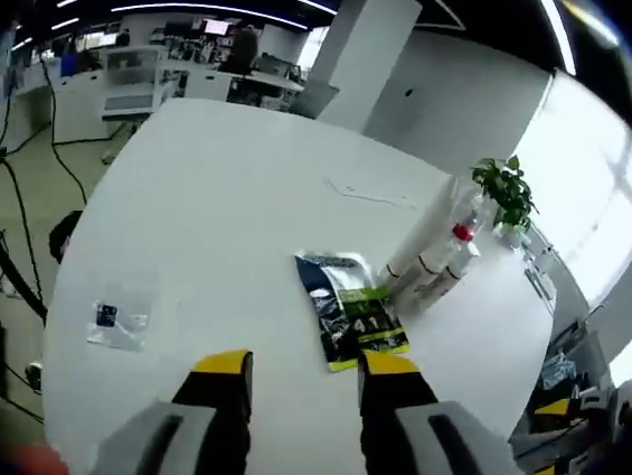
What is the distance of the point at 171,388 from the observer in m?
0.137

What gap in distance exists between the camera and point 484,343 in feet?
1.041

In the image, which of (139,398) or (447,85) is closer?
(139,398)

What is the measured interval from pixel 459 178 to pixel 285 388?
0.883 ft

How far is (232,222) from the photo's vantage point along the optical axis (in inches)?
11.97

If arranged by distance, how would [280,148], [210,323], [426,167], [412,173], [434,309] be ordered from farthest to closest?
[426,167] > [412,173] > [280,148] > [434,309] > [210,323]

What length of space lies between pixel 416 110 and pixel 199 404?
3454 millimetres

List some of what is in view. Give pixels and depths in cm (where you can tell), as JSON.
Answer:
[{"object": "small clear packet", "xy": [119, 323]}, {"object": "potted plant", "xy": [500, 186], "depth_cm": 77.2}, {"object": "round white table", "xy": [224, 224], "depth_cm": 29.6}]

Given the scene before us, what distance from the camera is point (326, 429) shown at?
0.522 feet

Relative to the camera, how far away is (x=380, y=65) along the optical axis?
2218mm

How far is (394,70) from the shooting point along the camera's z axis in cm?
281.9

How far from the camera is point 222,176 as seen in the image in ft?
1.231

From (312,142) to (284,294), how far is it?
54.9 centimetres

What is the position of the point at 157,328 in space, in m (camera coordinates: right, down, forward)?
(-0.144, 0.082, 0.167)

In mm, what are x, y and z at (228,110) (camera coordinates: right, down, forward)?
(-294, -441, 690)

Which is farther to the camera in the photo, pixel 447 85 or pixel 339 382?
pixel 447 85

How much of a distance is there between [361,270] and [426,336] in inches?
5.34

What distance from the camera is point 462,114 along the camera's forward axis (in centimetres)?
214.6
